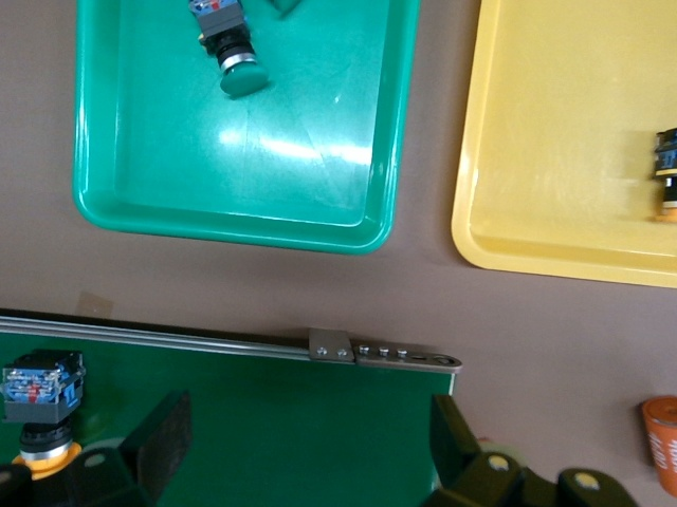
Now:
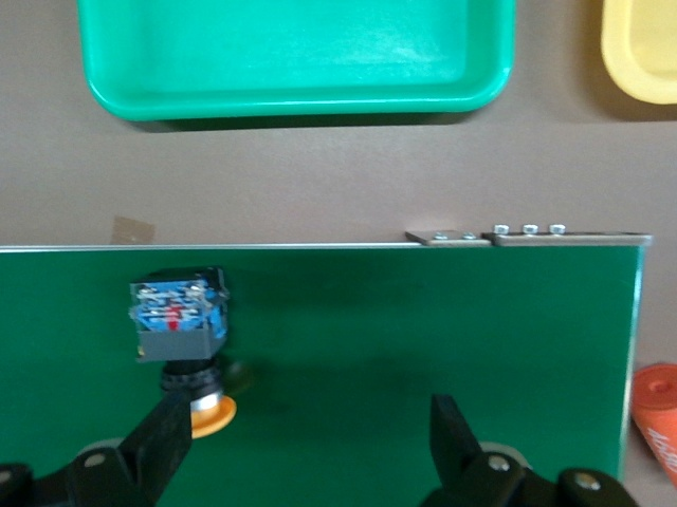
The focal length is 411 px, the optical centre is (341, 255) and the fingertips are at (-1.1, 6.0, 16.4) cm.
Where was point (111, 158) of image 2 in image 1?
[84, 248]
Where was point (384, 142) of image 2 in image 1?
[297, 261]
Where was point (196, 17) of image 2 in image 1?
[165, 152]
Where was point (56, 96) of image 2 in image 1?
[45, 195]
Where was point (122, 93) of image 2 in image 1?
[100, 207]
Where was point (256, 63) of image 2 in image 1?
[208, 193]
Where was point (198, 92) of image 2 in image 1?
[160, 209]
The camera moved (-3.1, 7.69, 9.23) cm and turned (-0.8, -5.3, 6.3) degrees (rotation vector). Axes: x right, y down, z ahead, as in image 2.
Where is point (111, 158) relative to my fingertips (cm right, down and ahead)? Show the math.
In image 1: (84, 248)
Lens distortion: small
With the camera's turn undone = (84, 248) rotated by (0.8, 5.3, -6.3) degrees = (135, 268)
Parallax in y = 268 - 158 = 110 px
Pixels from centre = 268 - 255 = 13 px
Depth = (focal length · move down - pixels from centre · move ahead) / parallax = (411 · 7.69 - 13 · 9.23) / 110 = (3160.59 - 119.99) / 110 = 3040.6 / 110 = 27.6 cm
Right of the camera ≈ -15.6 cm
Down from the camera ≈ -6.6 cm
From the fingertips = (right, down, depth) - fingertips = (-15.6, -6.6, 27.6) - (-1.1, 6.0, 16.4) = (-14.5, -12.6, 11.2) cm
Between the fingers? no
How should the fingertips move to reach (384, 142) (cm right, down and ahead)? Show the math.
In image 1: (297, 261)
Lens distortion: small
With the camera's turn undone = (297, 261) rotated by (0.8, 5.3, -6.3) degrees = (336, 258)
Parallax in y = 258 - 142 = 116 px
Pixels from centre = 258 - 255 = 3 px
Depth = (focal length · move down - pixels from centre · move ahead) / parallax = (411 · 7.69 - 3 · 9.23) / 116 = (3160.59 - 27.69) / 116 = 3132.9 / 116 = 27.0 cm
Right of the camera = (x - centre x) · depth / focal length = (384 - 341) · 27.0 / 411 = 2.8 cm
Down from the camera = (y - centre y) · depth / focal length = (142 - 255) · 27.0 / 411 = -7.4 cm
From the fingertips = (right, down, depth) - fingertips = (2.8, -7.4, 27.0) - (-1.1, 6.0, 16.4) = (3.9, -13.4, 10.6) cm
Between the fingers? no
